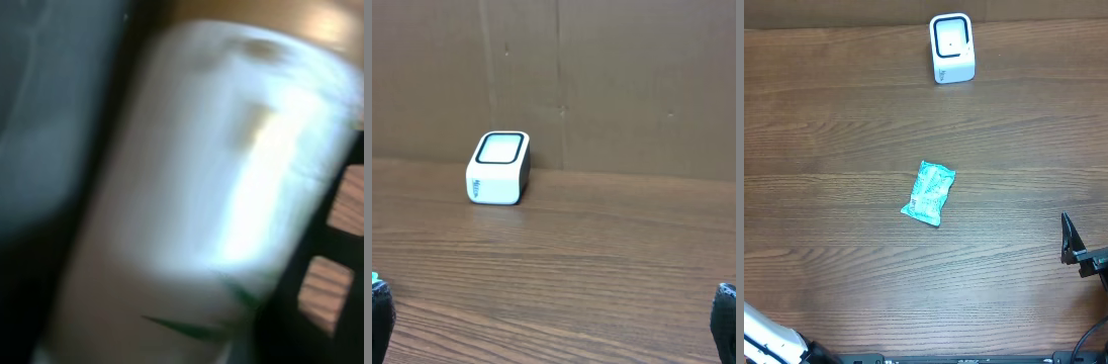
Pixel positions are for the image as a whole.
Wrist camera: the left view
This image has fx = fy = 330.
[request] What is the true 3D distance from the point at 165,336 to the white bottle at 222,202? A rough figure will do.
[reply] 3 centimetres.
[request] depth of the point at 188,328
A rough figure will do.
[reply] 7 centimetres.
[request] What is the distance between the camera and the point at 165,336? A rough figure will do.
[reply] 7 centimetres.
[request] Tell me the distance from the viewpoint to the point at 72,31. A rough figure will do.
[reply] 9 centimetres.
[request] the point at 17,262 vs the white bottle at 222,202, which is further away
[reply] The point at 17,262.
[request] Can you tell if the point at 164,73 is more than 10 centimetres away from the camera? Return a boolean.
[reply] False
[request] The point at 96,259 is how far from the camera? A rough figure will do.
[reply] 7 centimetres.
[request] distance from camera to the point at 307,346? A rough figure will do.
[reply] 7 centimetres.
